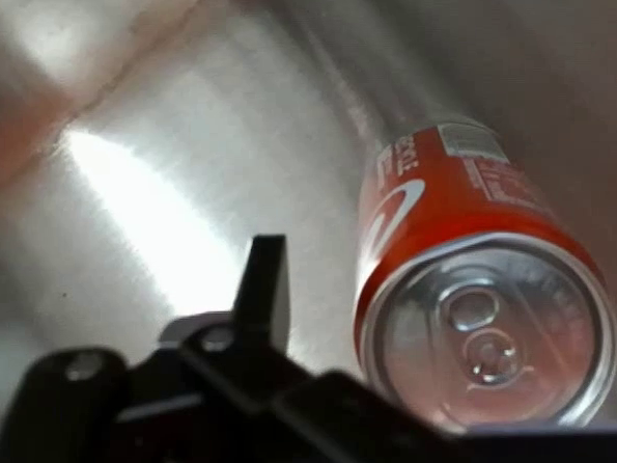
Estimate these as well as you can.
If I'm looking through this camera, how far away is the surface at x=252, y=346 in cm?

Around 11.7cm

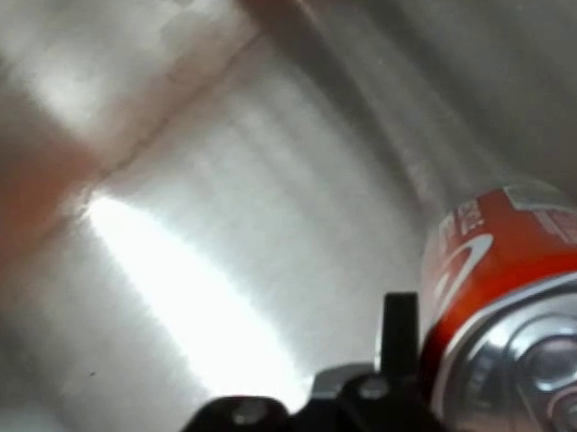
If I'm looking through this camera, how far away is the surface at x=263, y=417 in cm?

Around 11.6cm

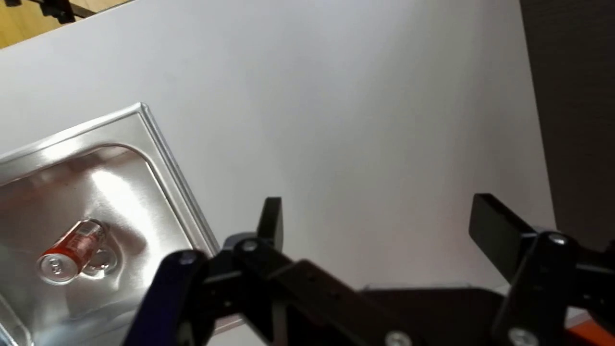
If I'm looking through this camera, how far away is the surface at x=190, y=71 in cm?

Around 45.1cm

